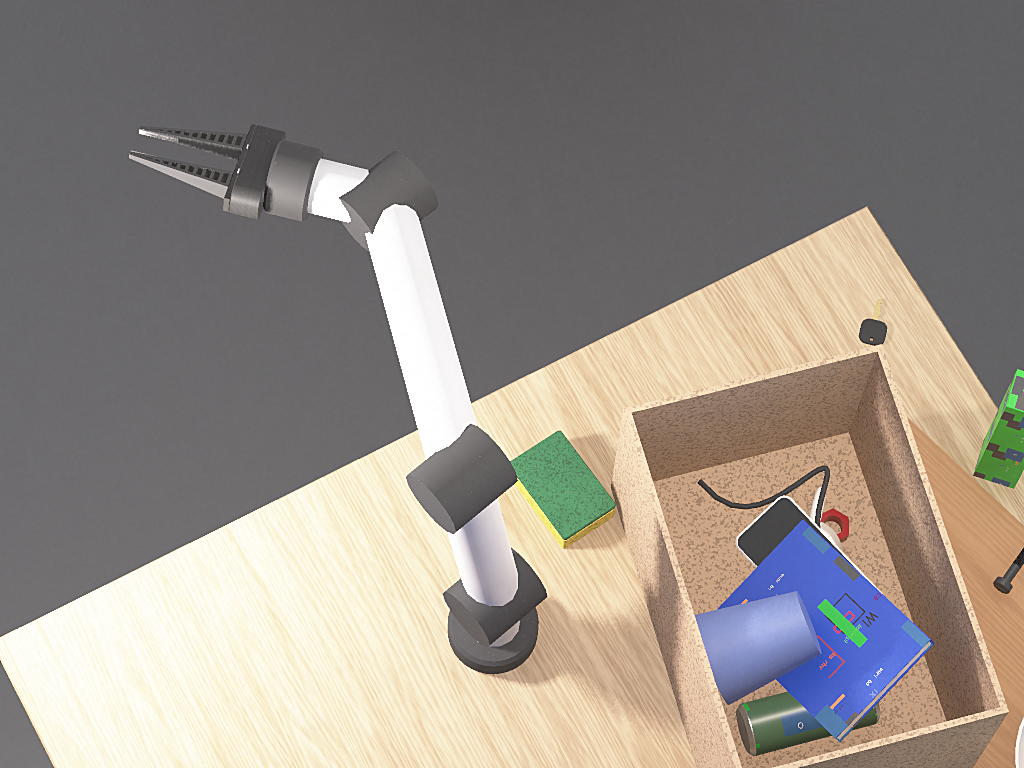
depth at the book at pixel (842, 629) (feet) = 9.5
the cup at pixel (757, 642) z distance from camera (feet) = 9.3
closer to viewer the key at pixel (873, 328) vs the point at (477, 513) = point at (477, 513)
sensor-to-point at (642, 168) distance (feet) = 13.8
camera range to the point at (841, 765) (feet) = 9.3
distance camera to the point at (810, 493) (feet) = 10.2
